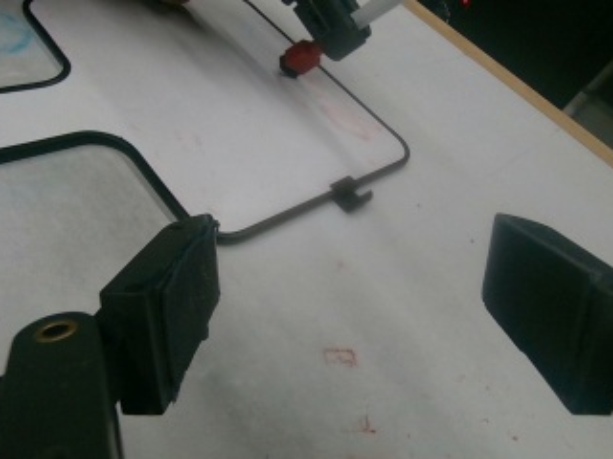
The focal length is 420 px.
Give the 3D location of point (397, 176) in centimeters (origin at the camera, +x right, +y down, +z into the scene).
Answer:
(5.7, -3.3, 25.7)

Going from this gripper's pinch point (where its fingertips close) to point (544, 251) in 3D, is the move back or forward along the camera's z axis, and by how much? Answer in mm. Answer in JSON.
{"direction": "back", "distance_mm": 33}

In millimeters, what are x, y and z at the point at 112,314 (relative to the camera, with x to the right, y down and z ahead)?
(-31, 14, 67)

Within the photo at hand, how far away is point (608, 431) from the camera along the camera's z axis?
0.189m

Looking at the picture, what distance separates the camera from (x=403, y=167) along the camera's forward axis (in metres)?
0.266

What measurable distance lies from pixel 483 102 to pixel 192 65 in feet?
0.837

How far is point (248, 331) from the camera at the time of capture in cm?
16.4

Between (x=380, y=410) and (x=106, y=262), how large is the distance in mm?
121

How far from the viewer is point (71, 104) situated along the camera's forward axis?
0.673ft

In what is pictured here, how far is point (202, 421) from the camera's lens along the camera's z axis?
0.139 meters

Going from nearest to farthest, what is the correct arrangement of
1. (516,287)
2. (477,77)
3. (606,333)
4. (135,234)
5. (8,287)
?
(606,333), (516,287), (8,287), (135,234), (477,77)

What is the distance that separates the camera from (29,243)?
158 millimetres

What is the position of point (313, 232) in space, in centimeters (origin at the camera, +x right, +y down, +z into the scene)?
(0.4, 0.1, 20.7)

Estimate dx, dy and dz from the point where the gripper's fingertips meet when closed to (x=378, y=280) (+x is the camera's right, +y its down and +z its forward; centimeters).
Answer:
(2.3, 1.8, 8.9)

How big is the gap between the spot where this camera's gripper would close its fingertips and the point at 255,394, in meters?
0.072

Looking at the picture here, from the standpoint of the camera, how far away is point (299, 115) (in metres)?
0.259

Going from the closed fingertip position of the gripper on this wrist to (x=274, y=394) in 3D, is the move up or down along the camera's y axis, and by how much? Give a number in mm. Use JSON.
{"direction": "down", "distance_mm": 54}

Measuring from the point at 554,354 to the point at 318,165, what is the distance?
0.574 feet

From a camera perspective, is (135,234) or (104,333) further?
(135,234)

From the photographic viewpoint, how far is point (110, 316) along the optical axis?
6.7 centimetres

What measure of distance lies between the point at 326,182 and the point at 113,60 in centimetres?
13.8

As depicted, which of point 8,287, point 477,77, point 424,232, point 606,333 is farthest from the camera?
point 477,77

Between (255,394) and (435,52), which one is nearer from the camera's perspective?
(255,394)

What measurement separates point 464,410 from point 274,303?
92 mm

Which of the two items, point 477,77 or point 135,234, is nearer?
point 135,234

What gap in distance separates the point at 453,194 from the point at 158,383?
0.235m

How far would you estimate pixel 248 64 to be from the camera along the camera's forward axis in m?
0.277
